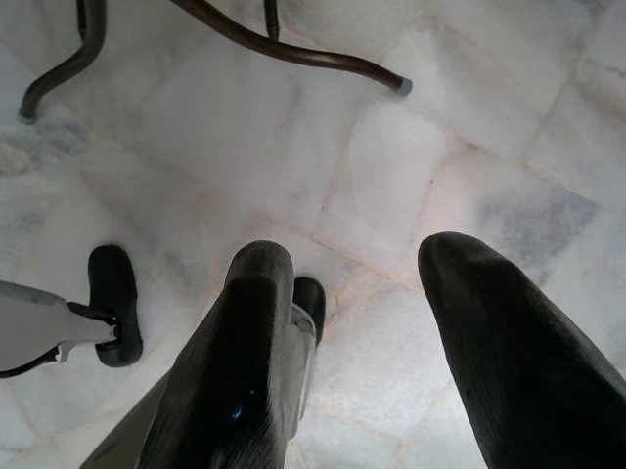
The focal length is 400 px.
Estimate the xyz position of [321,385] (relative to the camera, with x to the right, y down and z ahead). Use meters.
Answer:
(0.014, 0.246, 0.633)

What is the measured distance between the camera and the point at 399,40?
2.123ft

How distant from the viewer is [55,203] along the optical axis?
2.157ft

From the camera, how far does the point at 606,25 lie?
64.1cm

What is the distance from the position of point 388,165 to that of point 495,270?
580 mm

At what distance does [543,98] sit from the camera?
638 millimetres

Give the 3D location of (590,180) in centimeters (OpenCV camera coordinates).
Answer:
(44.4, -8.2, 63.1)

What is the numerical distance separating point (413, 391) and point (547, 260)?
298 millimetres

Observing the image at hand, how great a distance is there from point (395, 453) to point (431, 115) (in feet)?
1.782

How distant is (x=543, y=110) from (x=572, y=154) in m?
0.085

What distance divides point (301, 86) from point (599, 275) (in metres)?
0.564

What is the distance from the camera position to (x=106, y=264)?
24.57 inches

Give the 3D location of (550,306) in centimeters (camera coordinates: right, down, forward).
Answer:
(4.1, 1.3, 6.8)

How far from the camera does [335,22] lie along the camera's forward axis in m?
0.652

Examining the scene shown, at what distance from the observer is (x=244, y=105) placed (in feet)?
2.132

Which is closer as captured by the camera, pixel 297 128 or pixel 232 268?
pixel 232 268

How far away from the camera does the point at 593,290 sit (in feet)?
2.054

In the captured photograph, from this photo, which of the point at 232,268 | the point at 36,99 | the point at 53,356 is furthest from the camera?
the point at 36,99

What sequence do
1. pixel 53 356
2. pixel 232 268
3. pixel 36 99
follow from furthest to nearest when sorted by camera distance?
pixel 36 99 > pixel 53 356 > pixel 232 268

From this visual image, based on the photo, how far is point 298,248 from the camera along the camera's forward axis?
640 mm

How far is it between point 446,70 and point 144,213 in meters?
0.546

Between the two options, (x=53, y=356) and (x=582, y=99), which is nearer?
(x=53, y=356)

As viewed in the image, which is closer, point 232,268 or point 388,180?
point 232,268
